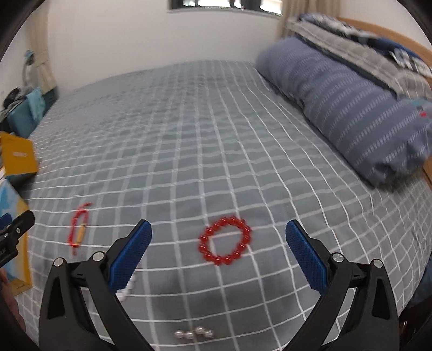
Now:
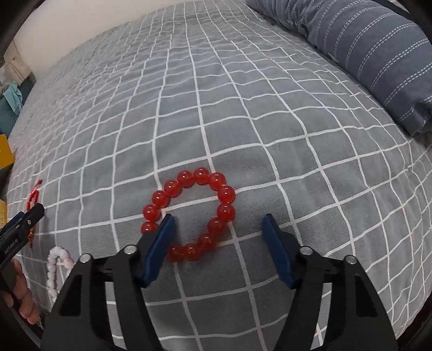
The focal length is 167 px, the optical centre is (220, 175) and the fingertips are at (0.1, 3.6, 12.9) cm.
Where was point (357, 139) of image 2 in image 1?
[324, 198]
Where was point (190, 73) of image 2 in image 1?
[218, 147]
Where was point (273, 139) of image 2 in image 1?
[272, 201]
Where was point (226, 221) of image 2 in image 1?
[246, 243]
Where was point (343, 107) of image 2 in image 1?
[318, 176]
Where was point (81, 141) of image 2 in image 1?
[136, 183]
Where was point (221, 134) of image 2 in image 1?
[243, 197]
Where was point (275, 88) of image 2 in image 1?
[275, 166]
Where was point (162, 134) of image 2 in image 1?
[206, 192]
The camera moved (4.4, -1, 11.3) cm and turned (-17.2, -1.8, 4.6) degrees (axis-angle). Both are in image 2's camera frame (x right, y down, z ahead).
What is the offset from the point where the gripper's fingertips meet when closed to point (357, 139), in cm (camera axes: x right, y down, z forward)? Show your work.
Same point in image 1: (324, 198)
Lens distortion: too large to triangulate
Depth ≈ 13.5 cm
Right of the camera ≈ 15.1 cm
Down from the camera ≈ -4.0 cm
Offset = (right, down, depth) - fingertips = (15.1, -4.0, 13.5) - (0.1, 3.6, 12.9) = (15.0, -7.6, 0.6) cm
Between the fingers? no
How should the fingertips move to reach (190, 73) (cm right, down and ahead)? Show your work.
Same point in image 1: (218, 147)
Lens distortion: too large to triangulate
Depth ≈ 22.0 cm
Right of the camera ≈ -4.7 cm
Down from the camera ≈ -15.8 cm
Offset = (right, down, depth) - fingertips = (-4.7, -15.8, 22.0) - (0.1, 3.6, 12.9) = (-4.8, -19.4, 9.1) cm
Between the fingers? no
